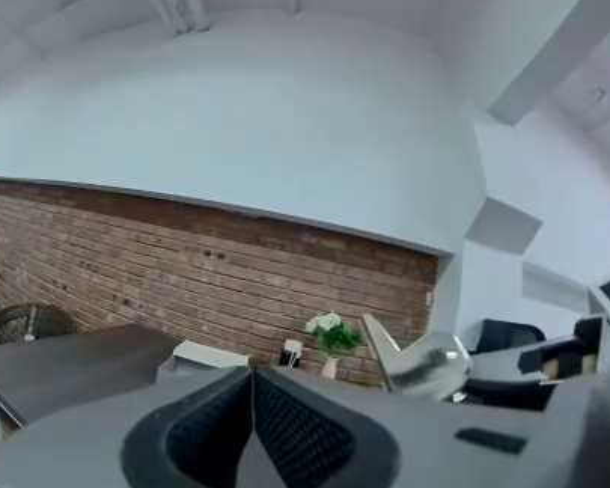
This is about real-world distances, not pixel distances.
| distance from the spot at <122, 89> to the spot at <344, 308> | 189.9 cm |
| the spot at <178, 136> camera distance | 98.7 cm |
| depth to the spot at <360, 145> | 106.2 cm |
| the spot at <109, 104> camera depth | 100.0 cm |
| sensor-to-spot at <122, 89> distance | 103.1 cm |
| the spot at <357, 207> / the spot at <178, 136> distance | 94.9 cm |
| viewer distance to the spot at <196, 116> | 102.0 cm |
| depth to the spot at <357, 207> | 99.8 cm |
